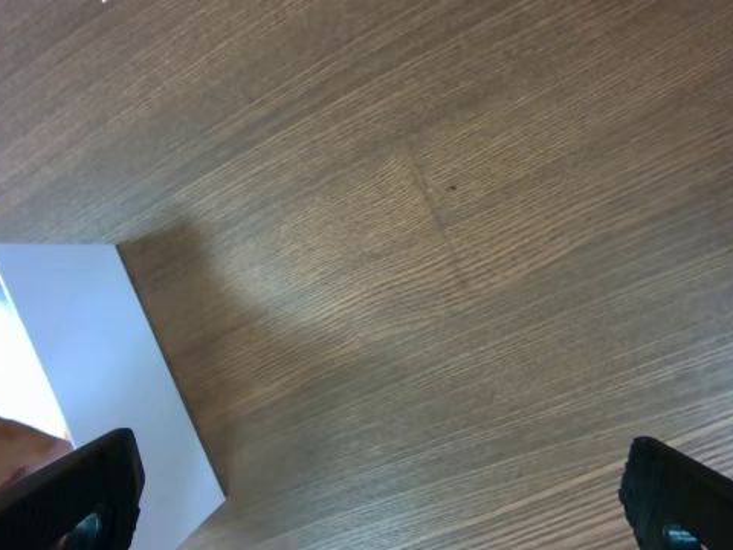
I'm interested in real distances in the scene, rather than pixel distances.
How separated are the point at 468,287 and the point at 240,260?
14.8cm

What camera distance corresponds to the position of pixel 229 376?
1.096 feet

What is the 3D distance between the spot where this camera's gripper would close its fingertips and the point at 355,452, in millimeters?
236

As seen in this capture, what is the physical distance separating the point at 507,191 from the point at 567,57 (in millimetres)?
83

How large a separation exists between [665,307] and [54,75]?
0.425 metres

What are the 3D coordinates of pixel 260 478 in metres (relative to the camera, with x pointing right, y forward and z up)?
(-0.070, 0.333, -0.136)

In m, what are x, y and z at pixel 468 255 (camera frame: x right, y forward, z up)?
(0.061, 0.294, 0.011)

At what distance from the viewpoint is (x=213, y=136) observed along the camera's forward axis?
0.328 meters

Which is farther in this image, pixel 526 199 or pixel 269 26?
pixel 269 26

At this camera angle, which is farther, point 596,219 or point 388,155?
point 388,155

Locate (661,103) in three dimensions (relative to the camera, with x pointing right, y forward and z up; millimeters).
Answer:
(164, 265, 96)

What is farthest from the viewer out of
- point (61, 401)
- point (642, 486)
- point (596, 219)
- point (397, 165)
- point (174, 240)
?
point (174, 240)

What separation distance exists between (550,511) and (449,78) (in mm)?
265

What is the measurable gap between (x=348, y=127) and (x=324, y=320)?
121 millimetres

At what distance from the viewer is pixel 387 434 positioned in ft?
1.021

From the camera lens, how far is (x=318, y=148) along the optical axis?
1.023 feet

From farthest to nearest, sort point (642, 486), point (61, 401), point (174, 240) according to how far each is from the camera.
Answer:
point (174, 240)
point (61, 401)
point (642, 486)

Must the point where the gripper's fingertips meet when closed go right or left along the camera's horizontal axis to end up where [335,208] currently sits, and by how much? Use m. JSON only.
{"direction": "left", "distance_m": 0.024}

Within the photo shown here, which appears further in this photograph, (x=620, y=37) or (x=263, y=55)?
(x=263, y=55)

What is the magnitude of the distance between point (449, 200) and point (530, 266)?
6.1cm

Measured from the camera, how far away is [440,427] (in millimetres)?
303

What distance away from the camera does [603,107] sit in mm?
272

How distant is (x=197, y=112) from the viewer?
33.0 cm

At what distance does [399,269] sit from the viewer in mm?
304

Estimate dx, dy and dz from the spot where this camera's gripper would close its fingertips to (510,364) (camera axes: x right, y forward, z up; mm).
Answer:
(82, 196, -19)

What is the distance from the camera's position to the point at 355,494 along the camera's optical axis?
0.318 m

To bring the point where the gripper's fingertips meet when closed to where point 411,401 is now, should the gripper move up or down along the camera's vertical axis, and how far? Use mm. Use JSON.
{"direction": "down", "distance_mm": 44}
